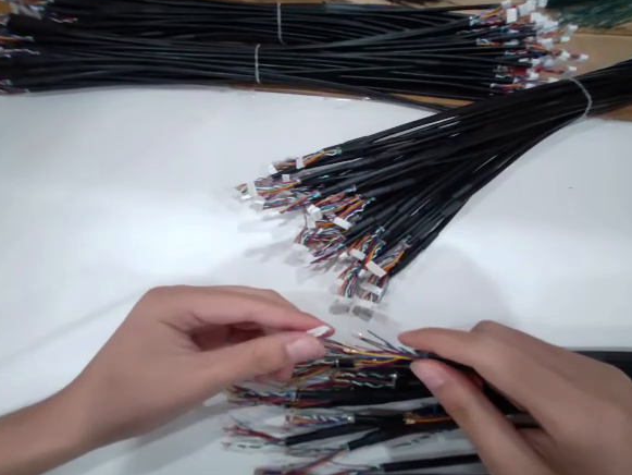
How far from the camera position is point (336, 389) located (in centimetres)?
20.2

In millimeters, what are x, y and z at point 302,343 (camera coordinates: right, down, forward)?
(-5, 60, 152)

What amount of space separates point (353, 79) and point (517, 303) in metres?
0.28

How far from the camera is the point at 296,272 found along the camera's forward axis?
9.65 inches

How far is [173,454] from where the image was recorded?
0.20m

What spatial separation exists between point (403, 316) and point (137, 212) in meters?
0.22

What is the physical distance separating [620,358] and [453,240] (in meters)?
0.14

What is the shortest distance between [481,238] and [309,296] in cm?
14.0

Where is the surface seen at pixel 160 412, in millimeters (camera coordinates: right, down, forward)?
(-61, 91, 144)

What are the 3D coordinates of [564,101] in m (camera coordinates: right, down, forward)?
(0.201, -0.145, 0.260)

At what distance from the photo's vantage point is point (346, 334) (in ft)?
0.74

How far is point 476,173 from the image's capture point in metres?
0.25

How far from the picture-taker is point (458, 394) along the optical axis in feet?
0.47

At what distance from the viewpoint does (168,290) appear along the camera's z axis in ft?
0.51

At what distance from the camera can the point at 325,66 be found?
0.30 m

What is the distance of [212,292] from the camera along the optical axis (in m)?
0.16
